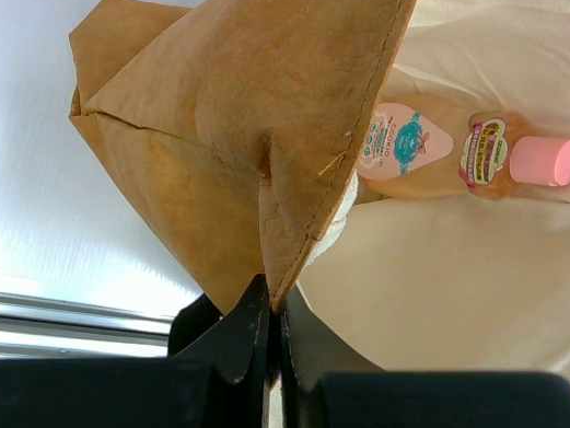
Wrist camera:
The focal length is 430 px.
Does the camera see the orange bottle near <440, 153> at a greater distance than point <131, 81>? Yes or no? yes
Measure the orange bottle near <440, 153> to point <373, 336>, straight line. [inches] 5.8
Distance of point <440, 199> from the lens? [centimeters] 35.6
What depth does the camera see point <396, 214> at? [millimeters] 370
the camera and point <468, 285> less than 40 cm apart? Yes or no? yes
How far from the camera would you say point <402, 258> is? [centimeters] 33.9
